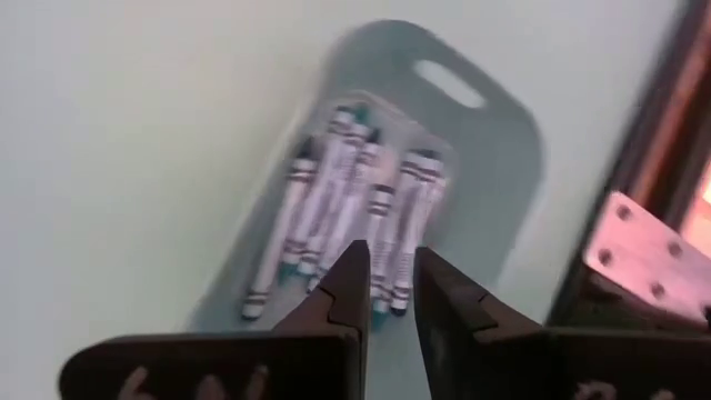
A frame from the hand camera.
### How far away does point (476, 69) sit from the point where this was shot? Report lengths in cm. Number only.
18

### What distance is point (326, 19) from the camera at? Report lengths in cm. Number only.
16

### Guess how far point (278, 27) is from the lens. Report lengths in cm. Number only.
15

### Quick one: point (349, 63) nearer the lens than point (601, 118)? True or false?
True

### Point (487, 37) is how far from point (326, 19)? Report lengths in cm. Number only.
8

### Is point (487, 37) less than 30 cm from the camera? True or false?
True

